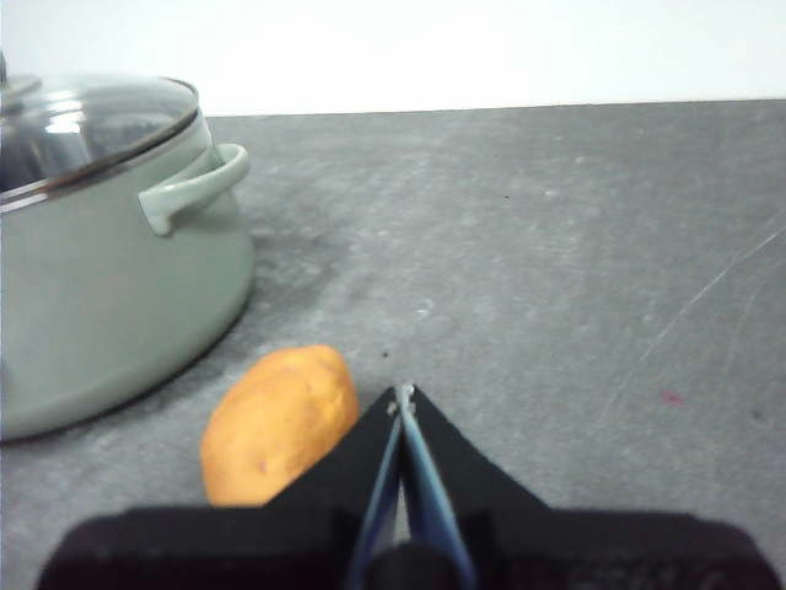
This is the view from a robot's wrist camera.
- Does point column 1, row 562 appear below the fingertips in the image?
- Yes.
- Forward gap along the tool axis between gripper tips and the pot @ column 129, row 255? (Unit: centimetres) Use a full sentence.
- In the pointing direction, the distance still to close between the jaws and the pot @ column 129, row 255 is 16.0 centimeters.
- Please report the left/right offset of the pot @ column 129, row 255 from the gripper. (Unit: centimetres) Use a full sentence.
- With respect to the gripper tips, the lateral displacement of the pot @ column 129, row 255 is 14.1 centimeters left.
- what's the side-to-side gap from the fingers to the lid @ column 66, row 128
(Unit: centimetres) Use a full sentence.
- With respect to the gripper tips, the lateral displacement of the lid @ column 66, row 128 is 23.9 centimeters left.
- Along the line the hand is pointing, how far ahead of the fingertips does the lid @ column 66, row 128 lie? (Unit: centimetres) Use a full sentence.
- Moving straight along its axis, the tool tip reaches the level of the lid @ column 66, row 128 after 29.8 centimeters.
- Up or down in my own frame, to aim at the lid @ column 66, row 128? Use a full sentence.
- Seen from the hand camera, aiming at the lid @ column 66, row 128 calls for a shift up.
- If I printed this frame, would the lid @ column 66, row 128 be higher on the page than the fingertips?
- Yes.
